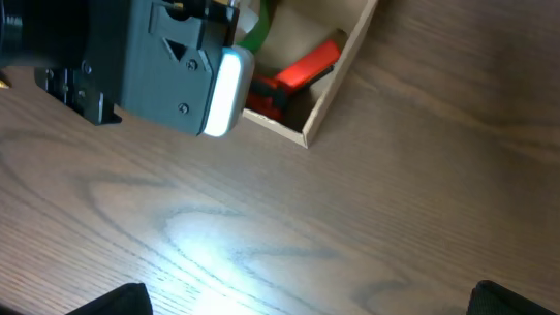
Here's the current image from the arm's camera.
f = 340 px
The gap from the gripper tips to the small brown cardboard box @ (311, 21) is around 13.4 inches.
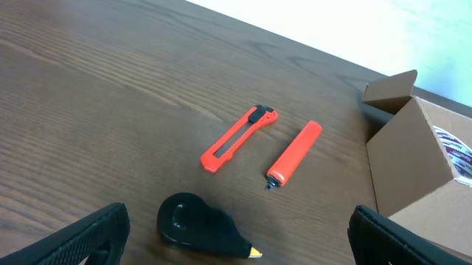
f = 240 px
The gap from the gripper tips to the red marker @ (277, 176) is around 6.4 inches.
